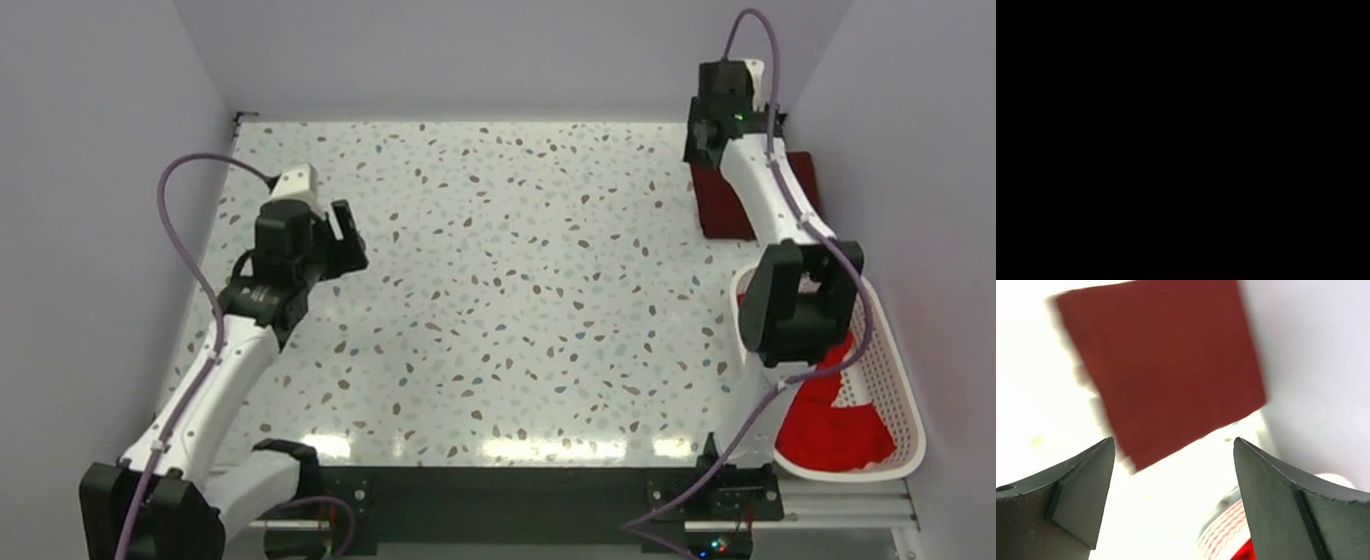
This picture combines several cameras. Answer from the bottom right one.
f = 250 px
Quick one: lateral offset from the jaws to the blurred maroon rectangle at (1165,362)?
left by 12 mm
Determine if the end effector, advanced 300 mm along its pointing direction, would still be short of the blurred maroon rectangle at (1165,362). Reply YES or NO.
NO
